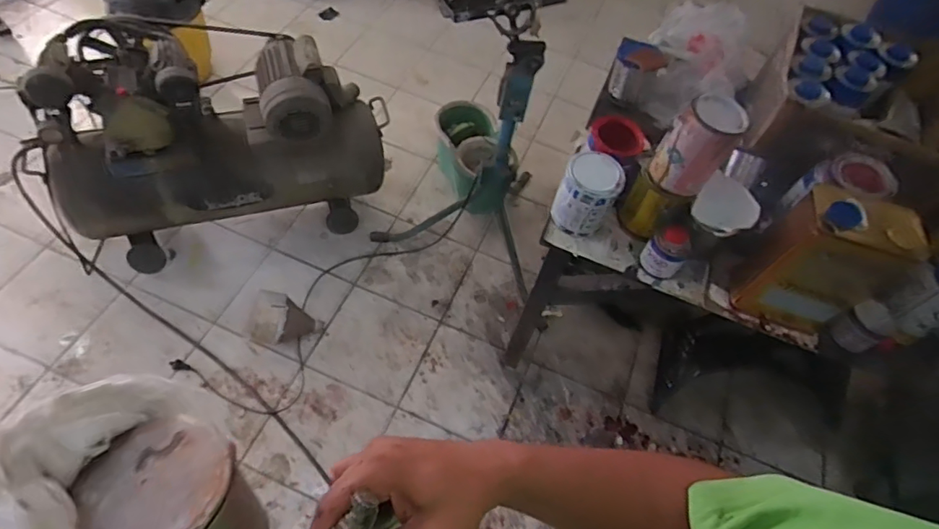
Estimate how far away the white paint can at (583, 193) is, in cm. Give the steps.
Edges: (604, 153), (572, 234)
True size ≈ 16.3 cm
Size in pixels = sqrt((604 - 572)^2 + (234 - 153)^2) = 87 px
Focal length ≈ 540 px
Distance = focal length * true size / size in pixels = 540 * 16.3 / 87 = 101.2 cm
